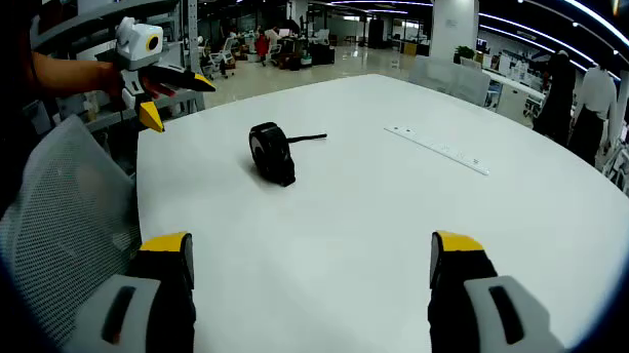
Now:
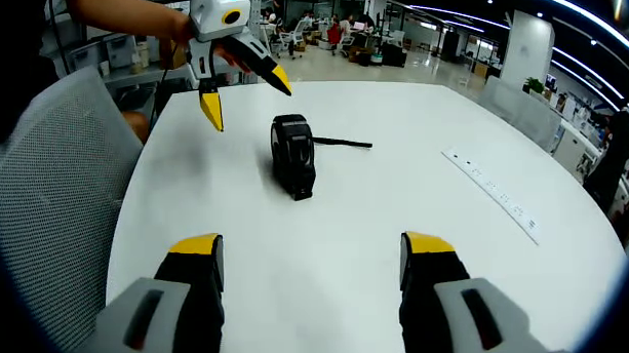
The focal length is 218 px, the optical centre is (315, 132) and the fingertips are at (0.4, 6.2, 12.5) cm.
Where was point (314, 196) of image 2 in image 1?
[297, 180]
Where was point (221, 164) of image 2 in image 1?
[212, 177]
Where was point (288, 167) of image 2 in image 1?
[272, 163]
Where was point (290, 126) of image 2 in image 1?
[268, 131]
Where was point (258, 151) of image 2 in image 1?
[239, 159]
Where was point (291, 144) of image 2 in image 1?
[273, 144]
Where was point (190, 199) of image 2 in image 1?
[194, 213]
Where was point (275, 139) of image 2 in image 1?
[257, 144]
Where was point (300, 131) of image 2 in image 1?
[276, 133]
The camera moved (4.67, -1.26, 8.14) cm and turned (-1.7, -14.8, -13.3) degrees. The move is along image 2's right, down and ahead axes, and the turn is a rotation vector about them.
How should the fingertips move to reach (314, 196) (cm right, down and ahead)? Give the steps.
Match in image 1: (297, 180)
Lens distortion: small
Without the rotation = (297, 180) rotated by (1.7, 14.8, 13.3) degrees = (343, 175)
Parallax in x = 343 - 314 = 29 px
Pixels from centre = 343 - 315 = 28 px
Depth = (focal length * move right - pixels from centre * move ahead) / parallax = (218 * 4.67 - 28 * 8.14) / 29 = (1018.06 - 227.92) / 29 = 790.14 / 29 = 27.2 cm
Right of the camera ~ -0.1 cm
Down from the camera ~ 8.2 cm
From the fingertips = (right, down, depth) - fingertips = (-0.1, 8.2, 27.2) - (0.4, 6.2, 12.5) = (-0.5, 2.0, 14.7) cm
Would the fingertips close on that exact spot? no
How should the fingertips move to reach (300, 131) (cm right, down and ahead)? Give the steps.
Match in image 1: (276, 133)
Lens distortion: small
Without the rotation = (276, 133) rotated by (1.7, 14.8, 13.3) degrees = (334, 124)
Parallax in x = 334 - 300 = 34 px
Pixels from centre = 334 - 315 = 19 px
Depth = (focal length * move right - pixels from centre * move ahead) / parallax = (218 * 4.67 - 19 * 8.14) / 34 = (1018.06 - 154.66) / 34 = 863.4 / 34 = 25.4 cm
Right of the camera = (x - centre x) * depth / focal length = (300 - 315) * 25.4 / 218 = -1.7 cm
Down from the camera = (y - centre y) * depth / focal length = (131 - 132) * 25.4 / 218 = -0.1 cm
From the fingertips = (right, down, depth) - fingertips = (-1.7, -0.1, 25.4) - (0.4, 6.2, 12.5) = (-2.1, -6.3, 12.9) cm
Would the fingertips close on that exact spot? no
